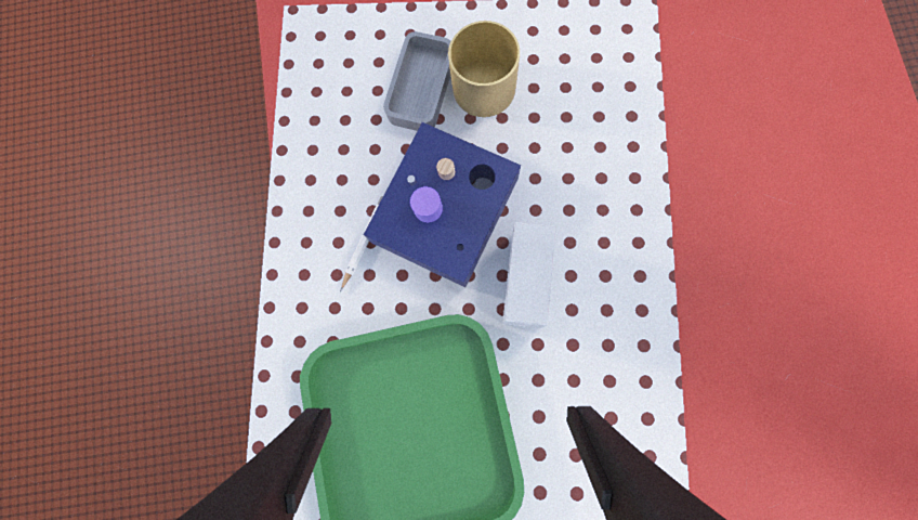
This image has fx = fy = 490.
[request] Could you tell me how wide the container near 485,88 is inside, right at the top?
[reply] 5.4 centimeters
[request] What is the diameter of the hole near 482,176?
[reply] 2.2 centimeters
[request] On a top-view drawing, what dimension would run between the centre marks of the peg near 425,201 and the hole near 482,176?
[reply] 5.1 centimeters
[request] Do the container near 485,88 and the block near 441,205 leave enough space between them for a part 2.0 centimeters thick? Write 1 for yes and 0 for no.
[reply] 1
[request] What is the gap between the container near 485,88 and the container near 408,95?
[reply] 0.5 centimeters
